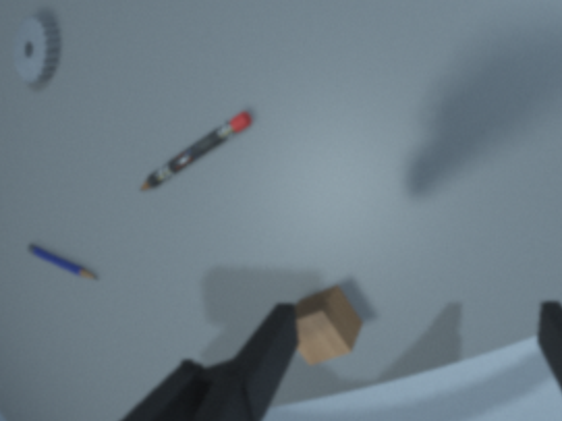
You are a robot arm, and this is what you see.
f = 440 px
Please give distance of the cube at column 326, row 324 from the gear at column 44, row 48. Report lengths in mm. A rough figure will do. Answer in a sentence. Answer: Going straight from the cube at column 326, row 324 to the gear at column 44, row 48 covers 296 mm.
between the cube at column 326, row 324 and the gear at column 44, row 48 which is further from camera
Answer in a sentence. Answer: As for the cube at column 326, row 324 and the gear at column 44, row 48, the farther away is the gear.
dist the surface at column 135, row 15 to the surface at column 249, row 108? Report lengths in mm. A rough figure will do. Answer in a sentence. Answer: The distance separating the surface at column 135, row 15 and the surface at column 249, row 108 is roughly 114 mm.
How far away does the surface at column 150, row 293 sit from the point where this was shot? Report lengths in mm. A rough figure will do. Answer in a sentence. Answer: The camera depth at the surface at column 150, row 293 is 361 mm.
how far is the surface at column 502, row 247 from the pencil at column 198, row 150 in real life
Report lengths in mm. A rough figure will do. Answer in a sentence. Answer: The distance from the pencil at column 198, row 150 to the surface at column 502, row 247 is 198 mm.
